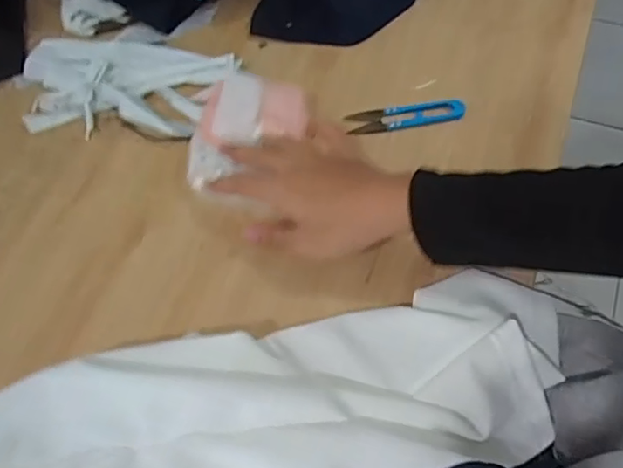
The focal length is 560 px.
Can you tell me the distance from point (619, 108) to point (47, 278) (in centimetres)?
175.5

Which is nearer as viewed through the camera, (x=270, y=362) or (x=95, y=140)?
(x=270, y=362)

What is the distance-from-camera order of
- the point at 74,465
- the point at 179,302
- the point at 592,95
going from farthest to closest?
the point at 592,95 > the point at 179,302 > the point at 74,465

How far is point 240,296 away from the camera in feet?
1.621

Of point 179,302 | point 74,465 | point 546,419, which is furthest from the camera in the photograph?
point 179,302

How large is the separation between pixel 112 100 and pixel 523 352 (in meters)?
0.483

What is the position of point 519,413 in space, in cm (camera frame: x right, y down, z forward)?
(15.5, 13.4, 41.3)

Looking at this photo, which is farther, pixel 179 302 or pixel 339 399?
pixel 179 302

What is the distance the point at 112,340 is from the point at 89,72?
321mm

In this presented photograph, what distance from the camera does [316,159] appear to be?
1.533 ft

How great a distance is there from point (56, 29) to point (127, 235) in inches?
12.25

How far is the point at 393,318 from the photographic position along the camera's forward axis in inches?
17.49

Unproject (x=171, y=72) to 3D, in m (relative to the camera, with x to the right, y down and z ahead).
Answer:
(-0.155, -0.180, 0.616)

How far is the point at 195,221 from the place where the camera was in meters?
0.530

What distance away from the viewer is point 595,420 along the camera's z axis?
43.0cm

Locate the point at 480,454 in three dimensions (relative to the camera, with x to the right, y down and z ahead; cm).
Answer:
(11.7, 15.3, 38.6)

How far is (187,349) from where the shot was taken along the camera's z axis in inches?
16.28

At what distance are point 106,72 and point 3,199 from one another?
0.175 metres

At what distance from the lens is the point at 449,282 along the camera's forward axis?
46.3cm

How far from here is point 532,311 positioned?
456 mm

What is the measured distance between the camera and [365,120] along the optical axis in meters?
0.575

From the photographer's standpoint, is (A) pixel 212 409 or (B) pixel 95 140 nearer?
(A) pixel 212 409

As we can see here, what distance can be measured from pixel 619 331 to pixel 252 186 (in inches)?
13.72
